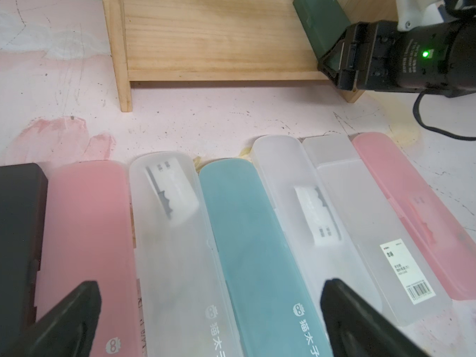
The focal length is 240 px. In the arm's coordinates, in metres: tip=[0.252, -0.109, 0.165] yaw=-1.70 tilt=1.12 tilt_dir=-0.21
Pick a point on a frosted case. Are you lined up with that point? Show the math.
Frosted case: at (188, 315)
Spot straight below the gripper: (185, 321)
Gap right in the picture: about 0.002 m
Gap up in the picture: about 0.004 m
Picture right, in the arm's axes = (cos(yaw), sin(yaw)) = (cos(-1.70), sin(-1.70)) = (-0.129, -0.992)
Picture up, in the arm's axes = (-sin(yaw), cos(yaw)) = (0.992, -0.129)
Move = gap right * picture right + gap up * picture up = 0.002 * (-0.129, -0.992) + 0.004 * (0.992, -0.129) = (0.004, -0.003) m
Target = tip + move = (0.252, -0.109) + (0.004, -0.003) = (0.256, -0.112) m
Length of the move = sqrt(0.004^2 + (-0.003)^2) = 0.005 m
Lined up (within 0.02 m)? 0.005 < 0.02, so yes
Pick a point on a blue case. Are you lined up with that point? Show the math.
Blue case: at (282, 331)
Spot straight below the gripper: (185, 321)
Gap right in the picture: about 0.085 m
Gap up in the picture: about -0.006 m
Picture right, in the arm's axes = (cos(yaw), sin(yaw)) = (cos(-1.70), sin(-1.70)) = (-0.129, -0.992)
Picture up, in the arm's axes = (-sin(yaw), cos(yaw)) = (0.992, -0.129)
Move = gap right * picture right + gap up * picture up = 0.085 * (-0.129, -0.992) + (-0.006) * (0.992, -0.129) = (-0.017, -0.084) m
Target = tip + move = (0.252, -0.109) + (-0.017, -0.084) = (0.235, -0.193) m
Length of the move = sqrt((-0.017)^2 + (-0.084)^2) = 0.086 m
Lined up (within 0.02 m)? 0.086 >= 0.02, so no
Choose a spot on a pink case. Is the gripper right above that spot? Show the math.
Pink case: at (462, 266)
Spot straight below the gripper: (185, 321)
Gap right in the picture: about 0.325 m
Gap up in the picture: about 0.054 m
Picture right, in the arm's axes = (cos(yaw), sin(yaw)) = (cos(-1.70), sin(-1.70)) = (-0.129, -0.992)
Picture up, in the arm's axes = (-sin(yaw), cos(yaw)) = (0.992, -0.129)
Move = gap right * picture right + gap up * picture up = 0.325 * (-0.129, -0.992) + 0.054 * (0.992, -0.129) = (0.012, -0.329) m
Target = tip + move = (0.252, -0.109) + (0.012, -0.329) = (0.264, -0.438) m
Length of the move = sqrt(0.012^2 + (-0.329)^2) = 0.329 m
Lined up (within 0.02 m)? 0.329 >= 0.02, so no
